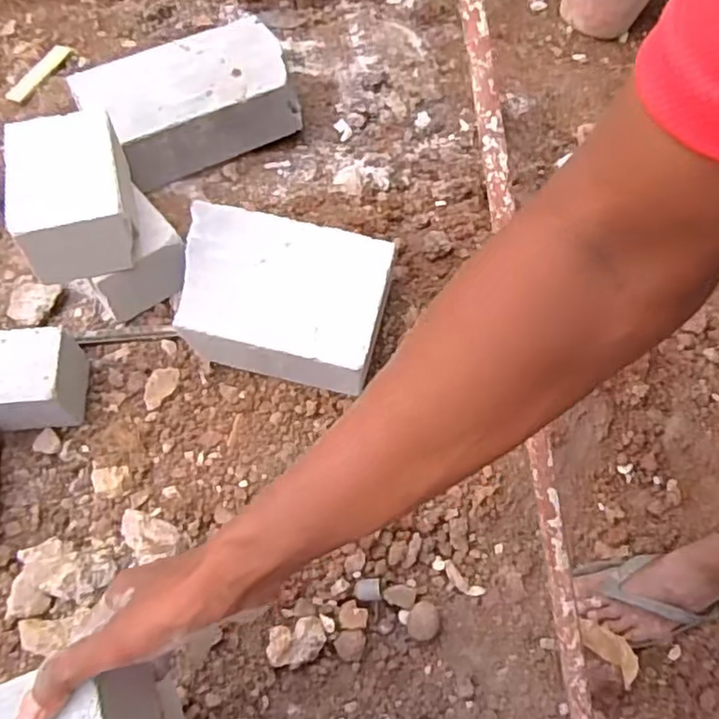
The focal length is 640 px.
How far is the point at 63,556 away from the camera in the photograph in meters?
0.727

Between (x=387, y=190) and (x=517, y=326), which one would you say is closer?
(x=517, y=326)

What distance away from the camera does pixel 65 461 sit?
0.812 metres

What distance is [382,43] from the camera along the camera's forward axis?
1.243 metres

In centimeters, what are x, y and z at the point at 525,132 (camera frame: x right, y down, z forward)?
(35.7, -48.9, 138.0)

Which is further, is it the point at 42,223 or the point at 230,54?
the point at 230,54

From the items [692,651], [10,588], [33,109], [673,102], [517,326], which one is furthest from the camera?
[33,109]

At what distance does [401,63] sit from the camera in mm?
1234

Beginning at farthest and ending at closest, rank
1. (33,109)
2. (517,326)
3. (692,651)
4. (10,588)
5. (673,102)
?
(33,109), (692,651), (10,588), (517,326), (673,102)

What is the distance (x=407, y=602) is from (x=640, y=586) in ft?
1.026

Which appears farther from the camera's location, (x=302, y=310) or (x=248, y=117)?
(x=248, y=117)

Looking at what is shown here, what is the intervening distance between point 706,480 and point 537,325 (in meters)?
0.868

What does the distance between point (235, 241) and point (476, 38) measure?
1.458ft

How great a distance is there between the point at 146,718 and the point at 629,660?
56.3 cm

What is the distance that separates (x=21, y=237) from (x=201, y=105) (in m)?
0.380

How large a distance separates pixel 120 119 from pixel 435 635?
86.0cm

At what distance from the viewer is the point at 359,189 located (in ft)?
3.487

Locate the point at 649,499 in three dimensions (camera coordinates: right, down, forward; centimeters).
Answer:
(44.0, 21.1, 95.7)

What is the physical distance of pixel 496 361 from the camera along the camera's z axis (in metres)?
0.288

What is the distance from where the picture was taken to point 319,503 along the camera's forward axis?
0.332 m

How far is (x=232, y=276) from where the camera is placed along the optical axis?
0.849 m

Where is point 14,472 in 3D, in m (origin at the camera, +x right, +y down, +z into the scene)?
(-0.427, 0.140, 0.802)

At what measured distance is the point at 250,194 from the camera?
41.14 inches
